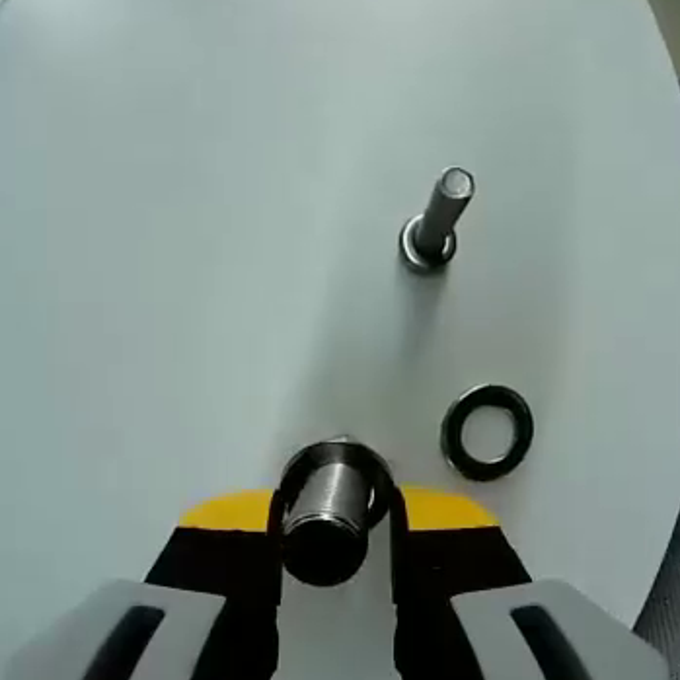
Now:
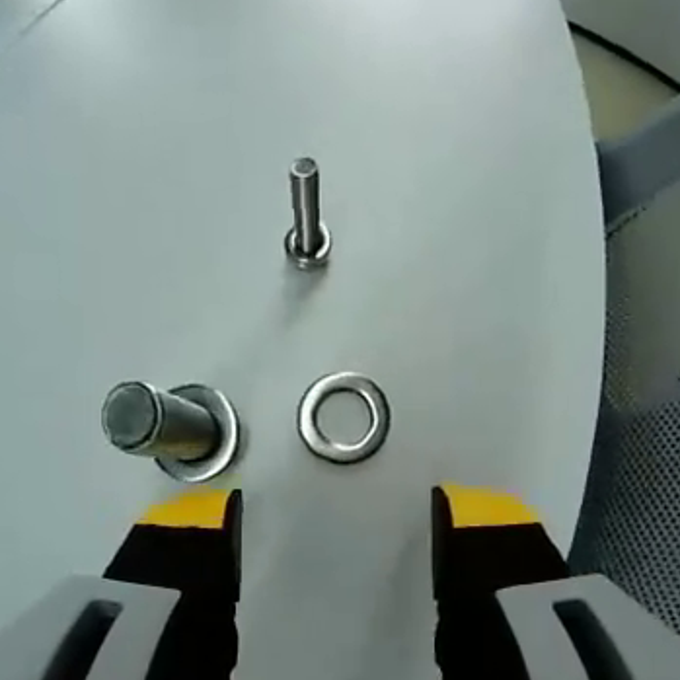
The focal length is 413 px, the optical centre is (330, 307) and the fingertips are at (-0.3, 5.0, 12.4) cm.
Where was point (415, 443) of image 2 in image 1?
[562, 450]
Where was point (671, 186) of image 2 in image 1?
out of view
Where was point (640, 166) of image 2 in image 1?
out of view
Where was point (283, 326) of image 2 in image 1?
[410, 341]
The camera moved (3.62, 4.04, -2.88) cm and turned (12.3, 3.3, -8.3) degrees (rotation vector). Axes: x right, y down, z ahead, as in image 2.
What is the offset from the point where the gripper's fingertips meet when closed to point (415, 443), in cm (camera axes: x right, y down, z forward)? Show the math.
Match in image 1: (562, 450)
Lens distortion: too large to triangulate
Depth by eye ≈ 15.7 cm
Right of the camera ≈ 3.4 cm
Down from the camera ≈ 5.4 cm
From the fingertips = (right, down, depth) - fingertips = (3.4, 5.4, 15.7) - (-0.3, 5.0, 12.4) = (3.7, 0.4, 3.3) cm
Between the fingers? no
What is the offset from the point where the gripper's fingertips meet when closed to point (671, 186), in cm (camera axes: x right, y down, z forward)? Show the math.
Match in image 1: out of view, so can't triangulate
Depth by eye ≈ 18.0 cm
Right of the camera ≈ 20.9 cm
Down from the camera ≈ -7.5 cm
From the fingertips = (right, down, depth) - fingertips = (20.9, -7.5, 18.0) - (-0.3, 5.0, 12.4) = (21.2, -12.5, 5.6) cm
Between the fingers? no
